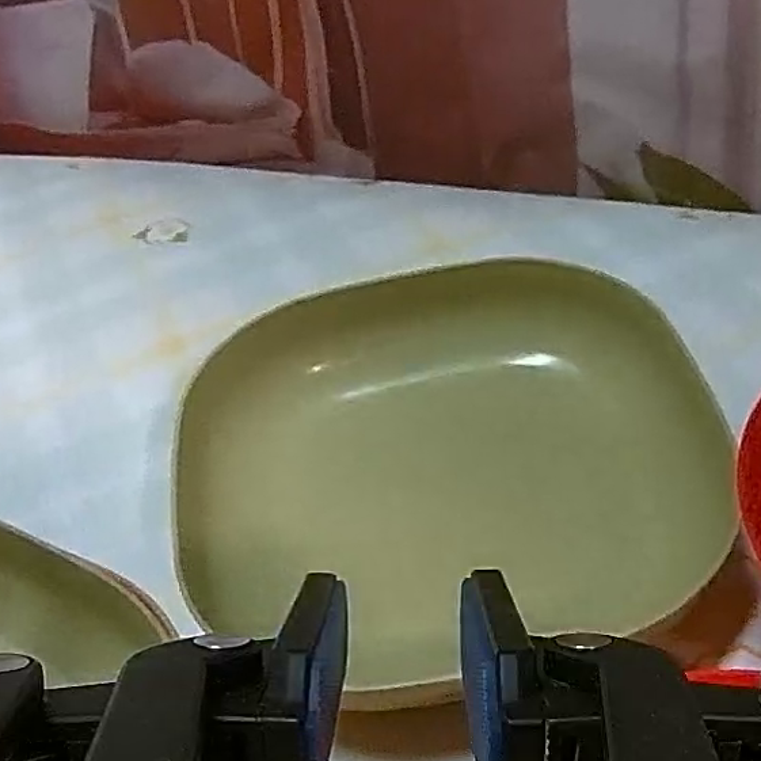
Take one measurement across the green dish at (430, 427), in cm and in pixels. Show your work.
True span: about 15.0 cm
Opposite edges: (175, 539), (726, 424)
Span in pixels = sqrt((726 - 175)^2 + (539 - 424)^2) = 563 px
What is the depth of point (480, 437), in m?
0.301
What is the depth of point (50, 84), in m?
0.555
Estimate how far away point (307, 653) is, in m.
0.104
